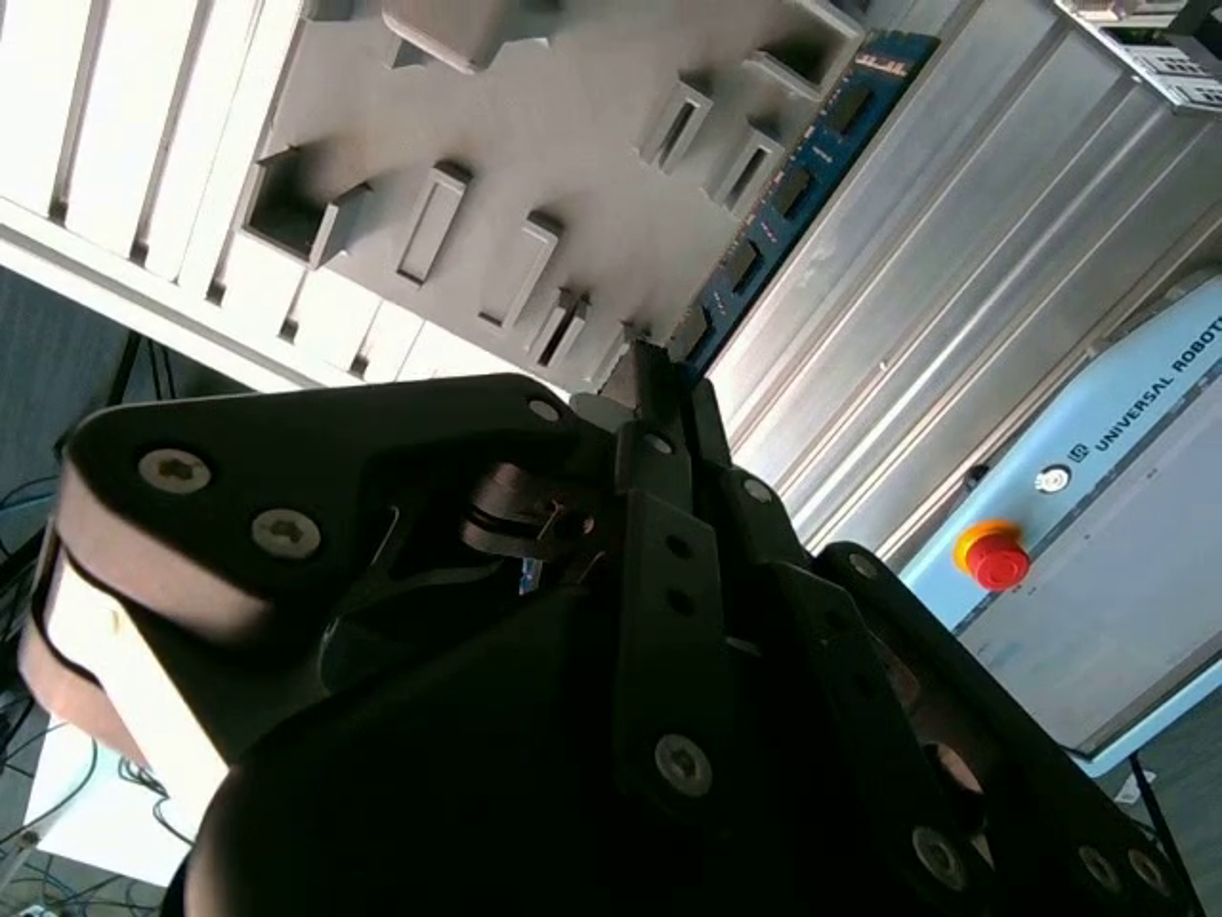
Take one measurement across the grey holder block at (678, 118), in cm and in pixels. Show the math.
Physical size ≈ 3.8 cm
Edge pixels: (653, 164), (696, 87)
Size in the image = √((696 − 653)² + (164 − 87)²) = 88 px
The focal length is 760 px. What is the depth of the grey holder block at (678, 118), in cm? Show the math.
Distance = focal length × physical size / size in the image = 760 × 3.8 / 88 = 32.8 cm
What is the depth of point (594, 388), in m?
0.384
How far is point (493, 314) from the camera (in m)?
0.370
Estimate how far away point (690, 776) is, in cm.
6.8
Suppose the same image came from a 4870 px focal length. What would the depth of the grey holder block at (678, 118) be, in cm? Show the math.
Distance = focal length × physical size / size in the image = 4870 × 3.8 / 88 = 210.3 cm
